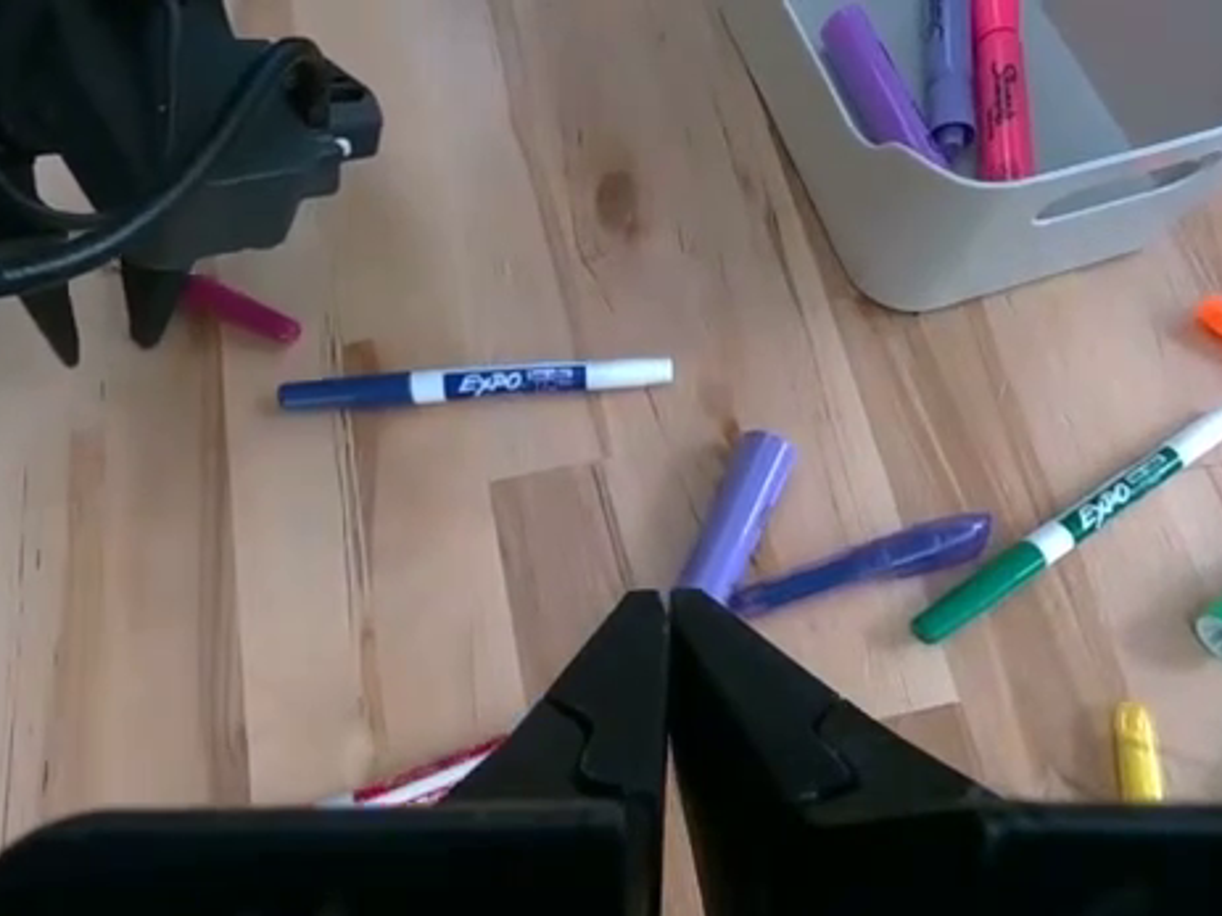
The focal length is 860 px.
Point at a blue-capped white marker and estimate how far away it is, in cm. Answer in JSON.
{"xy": [420, 386], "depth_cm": 30.0}
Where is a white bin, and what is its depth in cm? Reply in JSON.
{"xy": [1170, 80], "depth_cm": 30.2}
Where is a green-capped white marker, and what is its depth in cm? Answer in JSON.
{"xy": [1006, 571], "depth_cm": 26.9}
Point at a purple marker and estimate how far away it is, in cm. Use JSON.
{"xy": [882, 104], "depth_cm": 32.1}
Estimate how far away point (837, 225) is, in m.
0.304
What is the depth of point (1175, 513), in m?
0.283
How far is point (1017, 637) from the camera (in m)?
0.272
